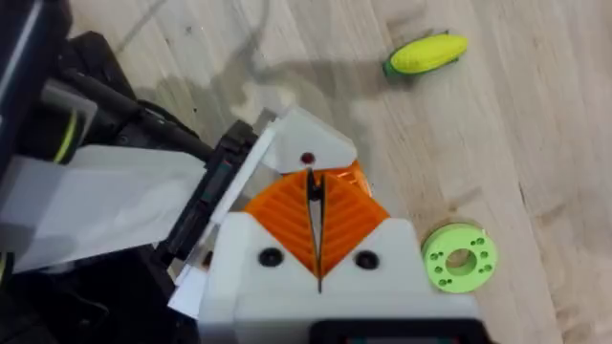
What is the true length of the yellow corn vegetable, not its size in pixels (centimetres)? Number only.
9
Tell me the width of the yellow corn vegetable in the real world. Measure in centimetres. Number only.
4
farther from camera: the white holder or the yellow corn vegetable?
yellow corn vegetable
